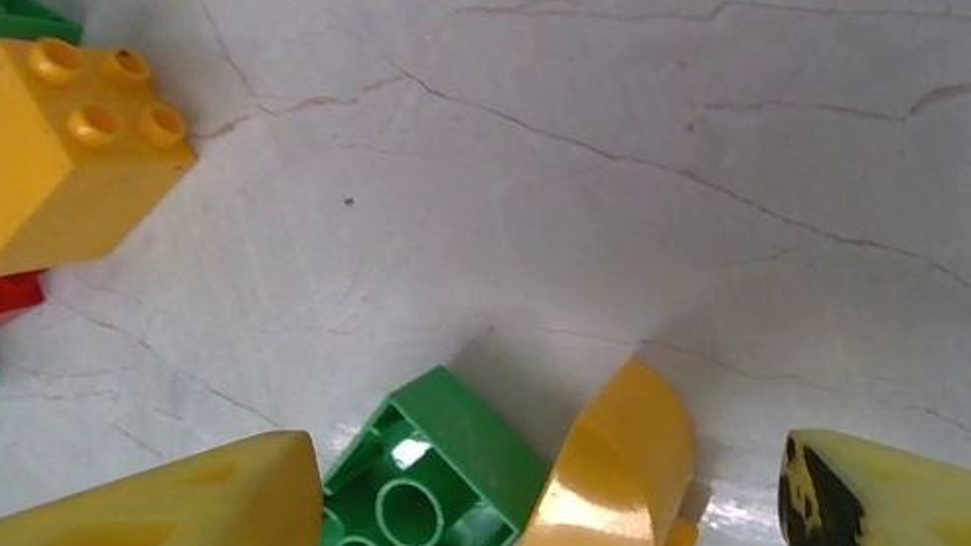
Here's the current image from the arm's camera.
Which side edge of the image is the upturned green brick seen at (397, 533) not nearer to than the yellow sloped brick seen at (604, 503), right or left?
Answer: right
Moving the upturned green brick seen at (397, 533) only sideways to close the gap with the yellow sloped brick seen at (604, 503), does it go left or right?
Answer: right
